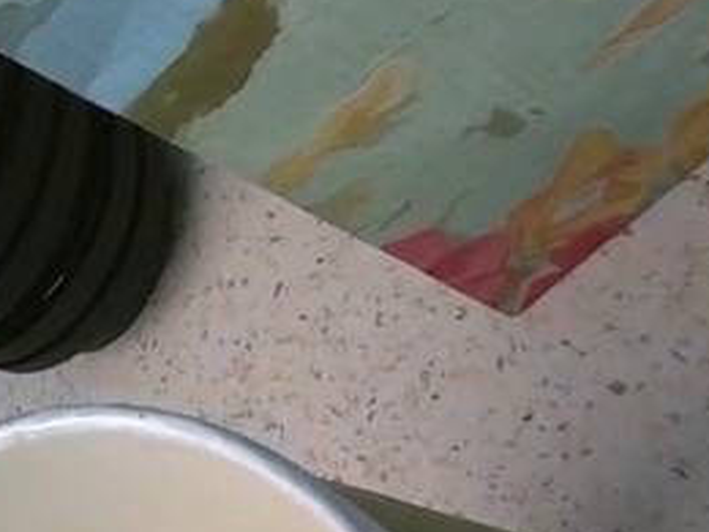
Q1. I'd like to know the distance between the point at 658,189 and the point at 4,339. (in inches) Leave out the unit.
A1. 6.9

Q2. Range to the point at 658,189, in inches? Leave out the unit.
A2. 9.4

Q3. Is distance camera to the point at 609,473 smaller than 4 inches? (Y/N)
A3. N

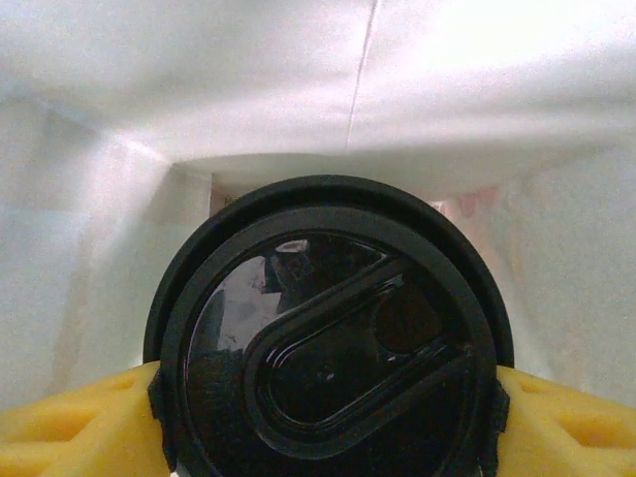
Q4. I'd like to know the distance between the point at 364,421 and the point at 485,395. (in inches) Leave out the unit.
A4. 1.0

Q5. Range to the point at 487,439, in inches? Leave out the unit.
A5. 3.3

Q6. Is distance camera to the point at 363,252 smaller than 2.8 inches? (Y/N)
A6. N

